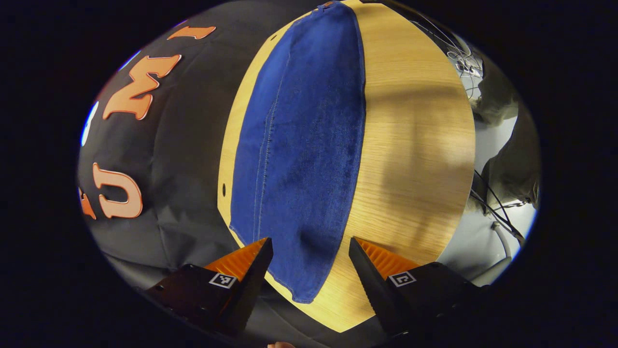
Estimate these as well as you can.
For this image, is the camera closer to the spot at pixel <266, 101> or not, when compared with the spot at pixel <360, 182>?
no
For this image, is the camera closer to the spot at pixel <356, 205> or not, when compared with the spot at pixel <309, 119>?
yes
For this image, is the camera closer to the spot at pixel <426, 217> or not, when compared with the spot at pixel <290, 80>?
yes
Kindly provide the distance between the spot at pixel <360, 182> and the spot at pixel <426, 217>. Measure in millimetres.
~75 millimetres
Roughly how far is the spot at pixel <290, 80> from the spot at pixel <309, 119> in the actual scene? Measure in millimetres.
~128 millimetres
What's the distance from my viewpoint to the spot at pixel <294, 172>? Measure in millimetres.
~219 millimetres
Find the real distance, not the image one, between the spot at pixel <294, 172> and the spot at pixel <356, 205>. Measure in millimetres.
~105 millimetres
